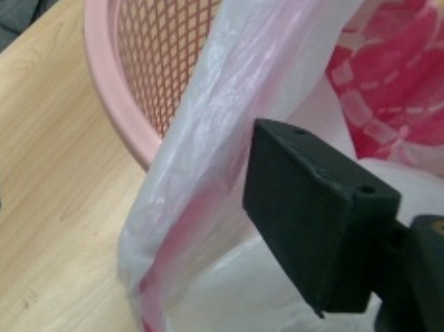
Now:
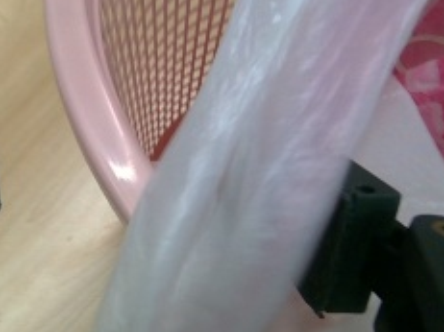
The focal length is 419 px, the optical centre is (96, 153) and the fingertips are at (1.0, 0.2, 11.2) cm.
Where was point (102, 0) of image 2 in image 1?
[119, 31]
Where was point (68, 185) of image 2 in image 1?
[94, 189]
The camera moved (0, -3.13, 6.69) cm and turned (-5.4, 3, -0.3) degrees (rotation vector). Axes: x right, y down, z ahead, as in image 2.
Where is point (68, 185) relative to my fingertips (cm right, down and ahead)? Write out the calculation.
In image 1: (94, 189)
Lens distortion: small
With the camera's turn undone = (94, 189) rotated by (5.4, -3, 0.3) degrees = (72, 149)
Parallax in y = 149 - 185 = -36 px
Pixels from centre = 149 - 153 = -4 px
Depth = (focal length · move down - pixels from centre · move ahead) / parallax = (419 · (-3.13) - (-4) · 6.69) / (-36) = (-1311.47 - (-26.76)) / (-36) = -1284.71 / (-36) = 35.7 cm
Right of the camera = (x - centre x) · depth / focal length = (68 - 96) · 35.7 / 419 = -2.4 cm
Down from the camera = (y - centre y) · depth / focal length = (185 - 153) · 35.7 / 419 = 2.7 cm
Offset = (right, down, depth) - fingertips = (-2.4, 2.7, 35.7) - (1.0, 0.2, 11.2) = (-3.4, 2.5, 24.5) cm
Between the fingers? no
